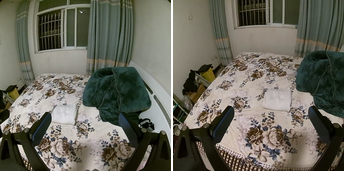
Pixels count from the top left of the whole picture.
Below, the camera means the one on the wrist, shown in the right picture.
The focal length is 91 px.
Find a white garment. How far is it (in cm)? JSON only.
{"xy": [278, 101], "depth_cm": 65.6}
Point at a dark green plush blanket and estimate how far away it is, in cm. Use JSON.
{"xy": [328, 80], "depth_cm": 68.4}
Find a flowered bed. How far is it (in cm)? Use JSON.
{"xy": [255, 74], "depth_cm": 91.7}
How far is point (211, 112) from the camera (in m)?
0.54
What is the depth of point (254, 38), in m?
1.35
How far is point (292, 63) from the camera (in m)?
1.09
